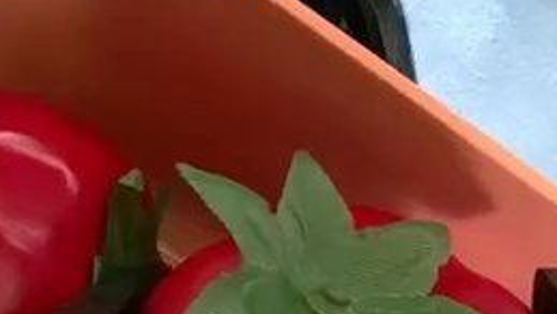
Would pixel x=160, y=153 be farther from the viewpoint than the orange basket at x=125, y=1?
Yes

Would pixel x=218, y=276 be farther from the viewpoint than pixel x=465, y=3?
No

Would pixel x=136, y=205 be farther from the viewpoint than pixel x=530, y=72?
No

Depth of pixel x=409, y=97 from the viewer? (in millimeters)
About 103 mm from the camera.

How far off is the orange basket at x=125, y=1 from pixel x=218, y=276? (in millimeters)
49 mm

